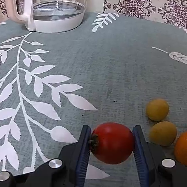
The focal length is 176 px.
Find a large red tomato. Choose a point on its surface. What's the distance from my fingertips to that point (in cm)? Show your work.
Where the fingertips would meet: pixel (110, 132), depth ≈ 13.1 cm
Large red tomato: pixel (112, 144), depth ≈ 10.4 cm
Forward = object depth − fingertip depth = 10.4 − 13.1 = -2.7 cm
Right of the fingertips ≈ 0.2 cm
Down from the fingertips ≈ 0.0 cm
Total distance = √(forward² + right² + down²) = √((-2.7)² + 0.2² + 0.0²) = 2.7 cm
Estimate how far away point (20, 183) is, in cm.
6.7
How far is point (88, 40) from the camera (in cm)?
33.8
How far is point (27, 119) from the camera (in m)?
0.173
